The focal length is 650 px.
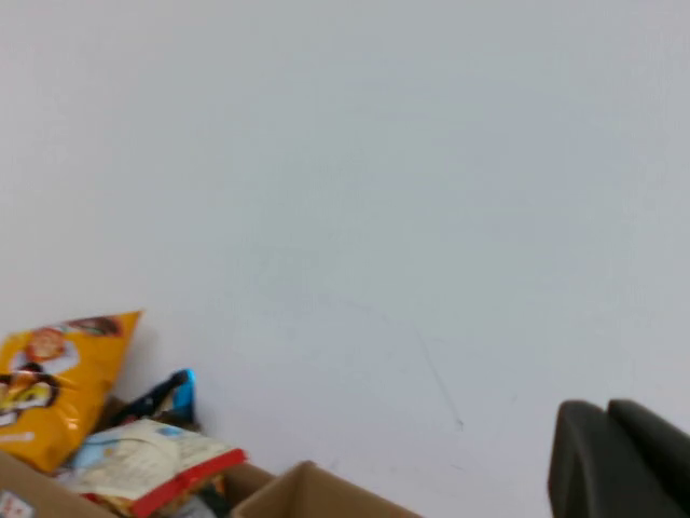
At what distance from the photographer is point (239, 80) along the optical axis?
71.6cm

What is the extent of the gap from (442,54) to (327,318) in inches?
11.45

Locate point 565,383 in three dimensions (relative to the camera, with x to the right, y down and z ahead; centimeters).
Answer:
(20.6, 10.2, 60.8)

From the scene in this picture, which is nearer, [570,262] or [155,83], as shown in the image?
[570,262]

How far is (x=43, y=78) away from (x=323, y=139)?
396 mm

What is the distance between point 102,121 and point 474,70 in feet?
1.48

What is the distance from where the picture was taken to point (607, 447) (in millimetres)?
97

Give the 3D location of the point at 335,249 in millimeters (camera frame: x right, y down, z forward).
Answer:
(-8, -25, 689)

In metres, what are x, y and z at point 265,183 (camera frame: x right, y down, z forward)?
(-0.084, -0.098, 0.715)

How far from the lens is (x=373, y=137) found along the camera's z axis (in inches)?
25.95

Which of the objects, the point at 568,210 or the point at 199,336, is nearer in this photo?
the point at 568,210

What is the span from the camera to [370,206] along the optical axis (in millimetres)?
667

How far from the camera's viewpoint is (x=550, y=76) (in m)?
0.59

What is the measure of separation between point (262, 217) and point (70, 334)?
24.3 cm

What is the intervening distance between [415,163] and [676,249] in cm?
24.4

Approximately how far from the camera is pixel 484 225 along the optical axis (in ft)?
2.04

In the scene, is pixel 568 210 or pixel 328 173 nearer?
pixel 568 210

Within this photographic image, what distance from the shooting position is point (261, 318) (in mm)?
736

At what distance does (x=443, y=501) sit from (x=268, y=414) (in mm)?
213

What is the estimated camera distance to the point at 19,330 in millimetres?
877

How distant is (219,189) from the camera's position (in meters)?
0.74
